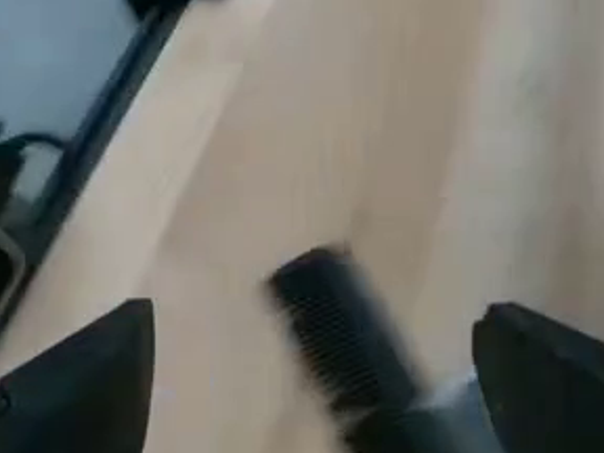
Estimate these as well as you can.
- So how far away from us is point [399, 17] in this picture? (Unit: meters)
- 0.281 m.
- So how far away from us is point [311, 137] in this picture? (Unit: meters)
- 0.255 m.
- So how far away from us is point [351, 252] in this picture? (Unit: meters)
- 0.224 m.
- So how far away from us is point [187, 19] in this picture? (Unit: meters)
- 0.310 m.
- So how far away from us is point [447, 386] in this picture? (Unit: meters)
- 0.193 m.
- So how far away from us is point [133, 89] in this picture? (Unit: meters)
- 0.290 m.
